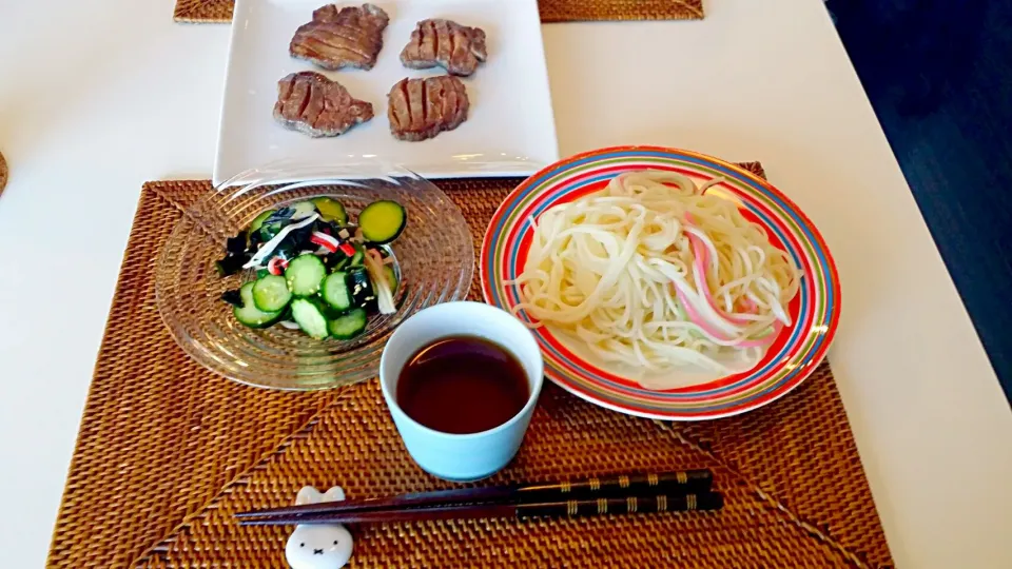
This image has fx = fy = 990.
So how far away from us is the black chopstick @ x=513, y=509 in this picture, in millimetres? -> That's 486 millimetres.
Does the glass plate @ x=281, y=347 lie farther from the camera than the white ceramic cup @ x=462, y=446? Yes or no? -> Yes.
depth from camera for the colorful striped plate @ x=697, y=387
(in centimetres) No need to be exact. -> Depth: 52 centimetres.
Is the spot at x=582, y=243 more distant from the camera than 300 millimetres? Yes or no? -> Yes.
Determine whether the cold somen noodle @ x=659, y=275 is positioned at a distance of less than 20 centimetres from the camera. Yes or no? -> No.
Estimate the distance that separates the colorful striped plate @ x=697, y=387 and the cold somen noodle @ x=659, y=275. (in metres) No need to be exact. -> About 0.07 metres.
